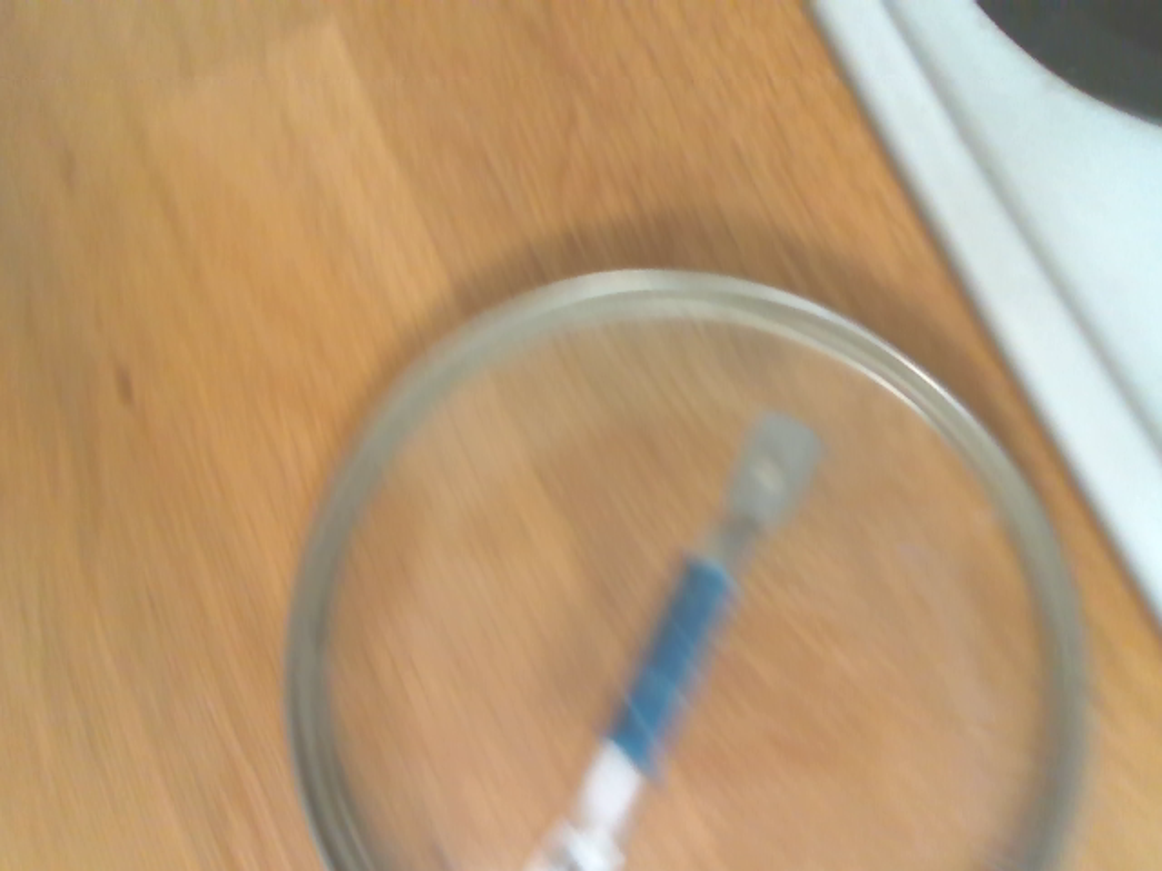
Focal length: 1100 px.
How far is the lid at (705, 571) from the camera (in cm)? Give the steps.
Physical size ≈ 16.2 cm
Edge pixels: (302, 571), (1064, 571)
Apparent size = 1064 − 302 = 762 px
Depth = focal length × physical size / apparent size = 1100 × 16.2 / 762 = 23.4 cm
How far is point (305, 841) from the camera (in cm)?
24.2
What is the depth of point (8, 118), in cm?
27.5
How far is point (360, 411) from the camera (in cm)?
25.4
